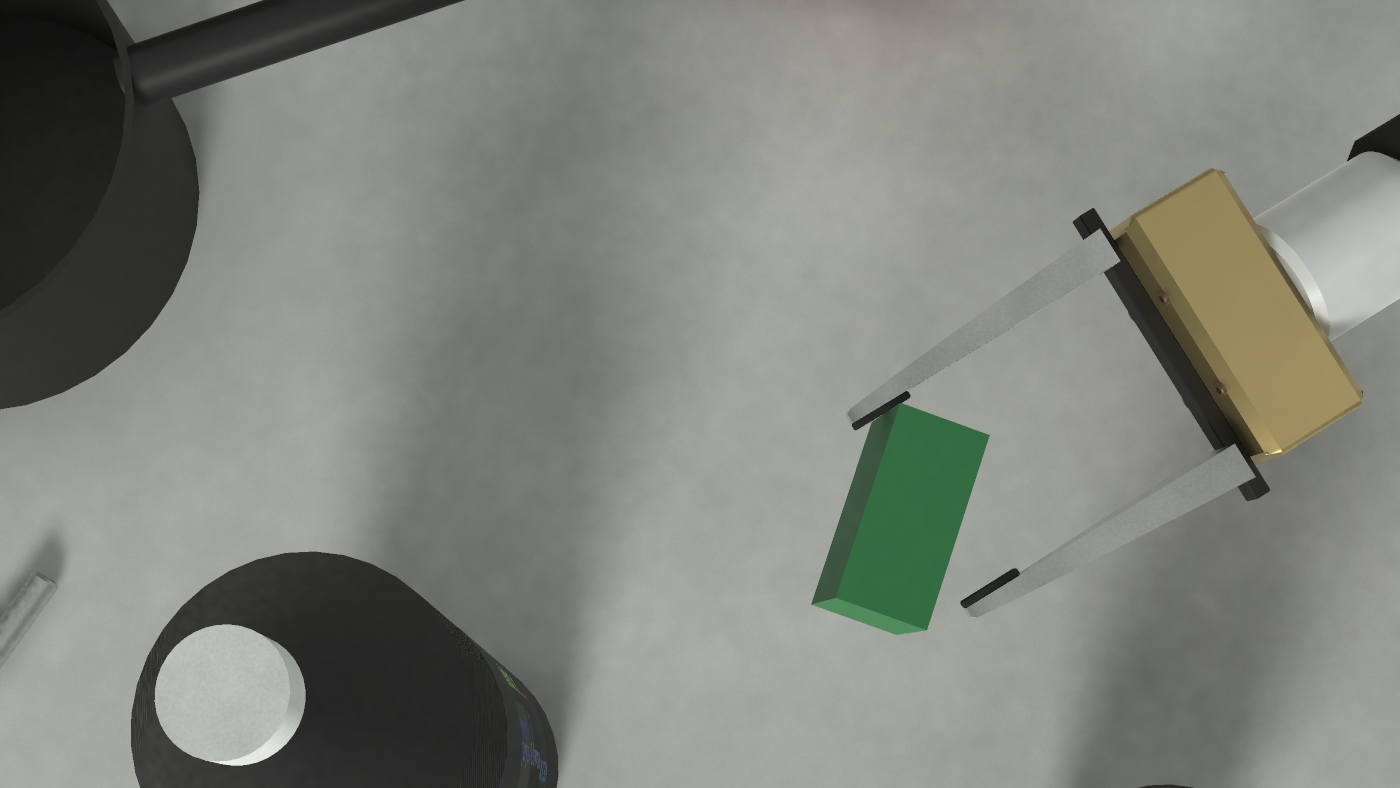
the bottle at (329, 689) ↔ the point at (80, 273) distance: 11.4 in.
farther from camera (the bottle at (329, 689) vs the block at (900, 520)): The block.
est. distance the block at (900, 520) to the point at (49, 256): 14.6 in.
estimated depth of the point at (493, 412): 30.9 in.
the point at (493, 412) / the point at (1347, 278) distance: 12.5 in.
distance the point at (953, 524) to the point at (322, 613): 8.3 in.
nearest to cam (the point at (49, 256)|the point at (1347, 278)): The point at (1347, 278).
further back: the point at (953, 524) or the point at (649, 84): The point at (649, 84).
